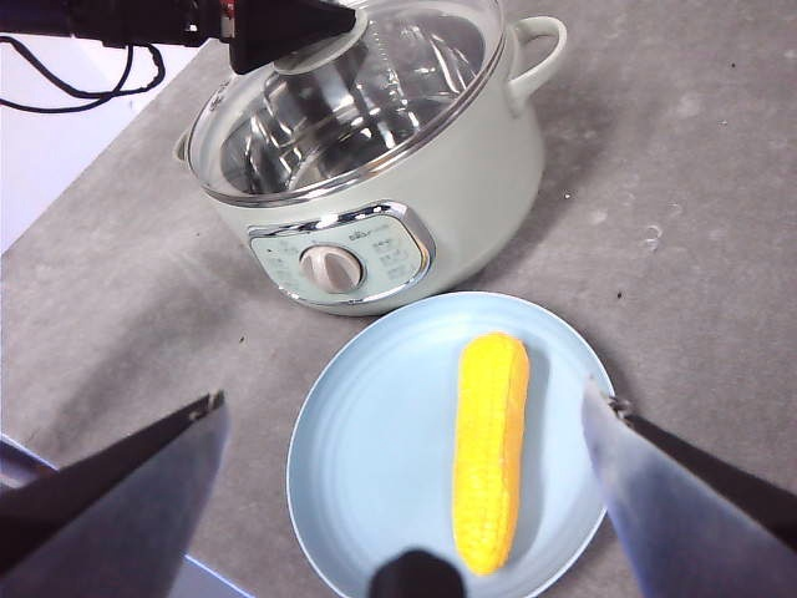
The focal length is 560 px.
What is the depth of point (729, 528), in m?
0.084
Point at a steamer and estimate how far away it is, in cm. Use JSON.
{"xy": [486, 162], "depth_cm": 35.1}
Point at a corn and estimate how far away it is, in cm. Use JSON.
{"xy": [488, 449], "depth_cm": 29.6}
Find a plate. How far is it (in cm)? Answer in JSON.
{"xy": [360, 435], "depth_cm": 36.9}
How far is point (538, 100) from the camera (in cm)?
52.2
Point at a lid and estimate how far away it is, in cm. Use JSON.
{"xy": [360, 86], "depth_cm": 49.0}
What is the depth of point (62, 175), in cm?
116.9
